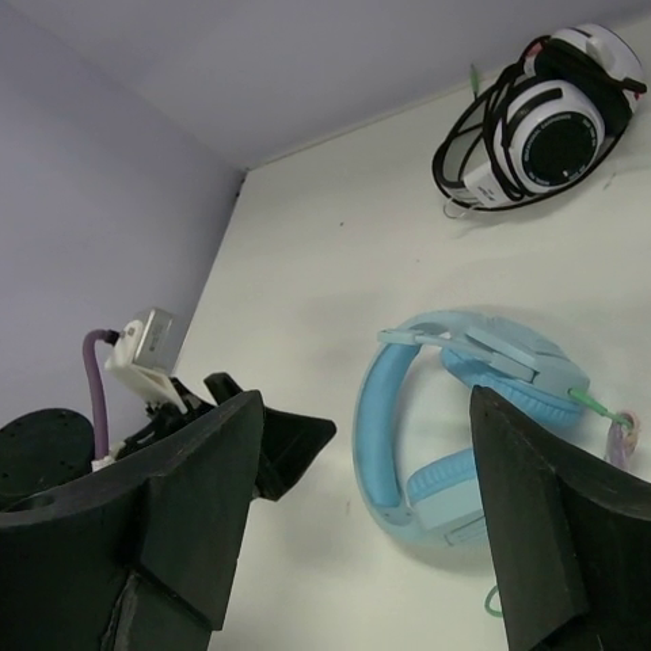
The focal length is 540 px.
**How much more must the gripper move forward for its fingers to be level with the black-and-white headphones at (555,111)? Use mm.**
Approximately 328mm

**Is the padded earcup at (555,412) leftward or rightward of the gripper?**
Right

**What's the sideways correction so the jaws line up with the light blue headphones at (495,353)? Use mm.**
Right by 83mm

**From the tips of the fingers, how far forward along the approach axis is the padded earcup at (555,412)? Use mm.**
Approximately 108mm

**Left or right of the gripper: the black-and-white headphones at (555,111)?**
Right

